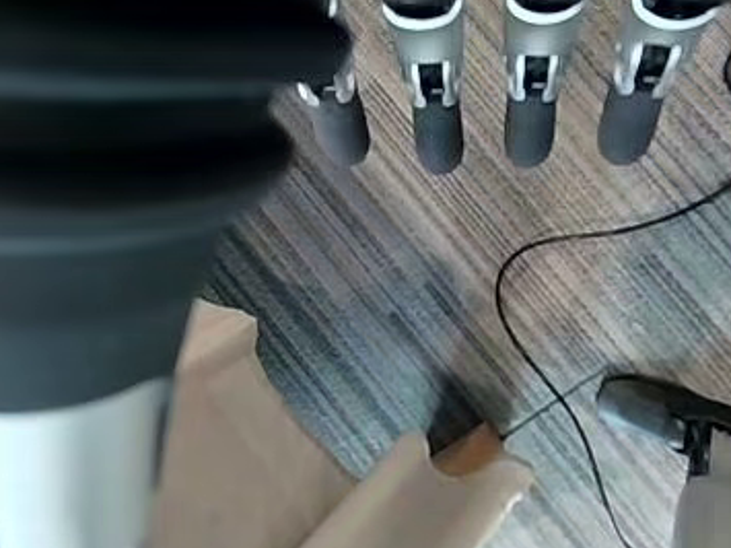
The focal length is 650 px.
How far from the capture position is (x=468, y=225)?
739 mm

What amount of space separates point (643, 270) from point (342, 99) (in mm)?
582

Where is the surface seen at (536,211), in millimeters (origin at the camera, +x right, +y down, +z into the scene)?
(190, -69, 702)

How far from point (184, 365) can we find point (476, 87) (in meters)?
0.413

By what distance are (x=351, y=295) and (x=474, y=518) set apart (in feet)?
1.007

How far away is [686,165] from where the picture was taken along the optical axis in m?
0.611

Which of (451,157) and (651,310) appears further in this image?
(651,310)

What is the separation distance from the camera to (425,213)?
75.8 cm

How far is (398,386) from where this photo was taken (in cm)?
82.6

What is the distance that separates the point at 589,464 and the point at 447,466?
6.72 inches

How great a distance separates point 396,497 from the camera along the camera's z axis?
614 mm

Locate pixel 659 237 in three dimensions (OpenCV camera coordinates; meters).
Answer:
(0.303, -0.037, 0.640)

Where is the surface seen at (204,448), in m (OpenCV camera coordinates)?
(-0.126, 0.139, 0.538)

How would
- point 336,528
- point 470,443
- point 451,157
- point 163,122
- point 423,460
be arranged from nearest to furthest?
point 163,122 < point 451,157 < point 336,528 < point 423,460 < point 470,443

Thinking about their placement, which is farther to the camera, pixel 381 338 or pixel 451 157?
pixel 381 338

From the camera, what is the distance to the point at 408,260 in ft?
2.562

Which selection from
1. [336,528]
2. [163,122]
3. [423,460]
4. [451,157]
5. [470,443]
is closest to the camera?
[163,122]

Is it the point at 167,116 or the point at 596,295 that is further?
the point at 596,295

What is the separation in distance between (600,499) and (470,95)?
49.2cm

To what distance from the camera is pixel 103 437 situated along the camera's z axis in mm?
72

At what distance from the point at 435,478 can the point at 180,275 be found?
642 millimetres

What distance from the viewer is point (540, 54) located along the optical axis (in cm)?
14.5

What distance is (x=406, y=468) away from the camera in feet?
2.098
